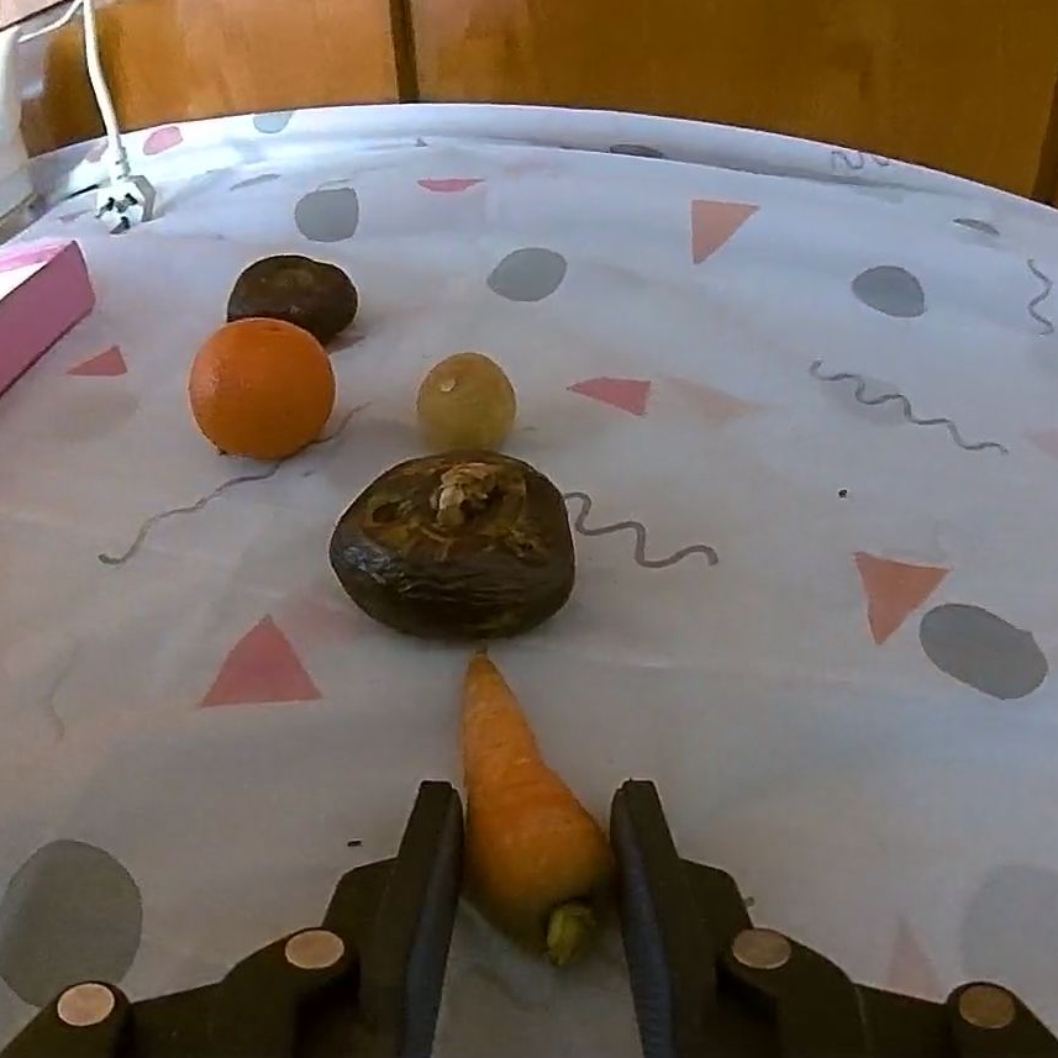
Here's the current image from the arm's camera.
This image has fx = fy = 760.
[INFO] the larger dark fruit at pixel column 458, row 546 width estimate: 4.7 cm
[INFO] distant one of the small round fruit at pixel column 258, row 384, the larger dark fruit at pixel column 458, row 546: the small round fruit
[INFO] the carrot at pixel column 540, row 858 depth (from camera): 10.2 cm
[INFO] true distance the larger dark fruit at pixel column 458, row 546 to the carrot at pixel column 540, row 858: 6.1 cm
